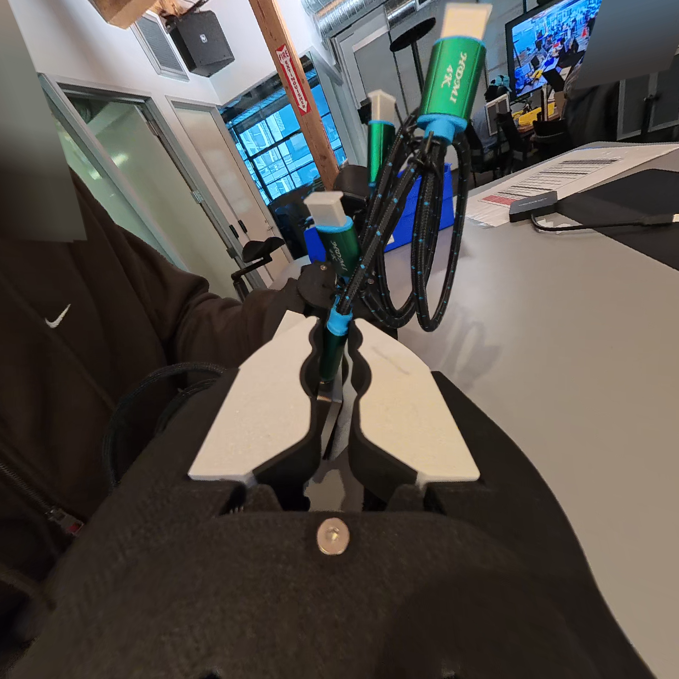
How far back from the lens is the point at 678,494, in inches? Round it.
Estimated at 5 inches.
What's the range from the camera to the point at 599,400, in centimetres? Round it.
It's about 18 centimetres away.
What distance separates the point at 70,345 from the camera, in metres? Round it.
Looks like 0.28 metres.
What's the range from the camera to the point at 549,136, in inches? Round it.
That's 73 inches.
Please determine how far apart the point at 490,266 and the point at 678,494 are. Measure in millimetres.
It's about 288 millimetres.
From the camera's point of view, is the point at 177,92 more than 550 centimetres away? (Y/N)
N.
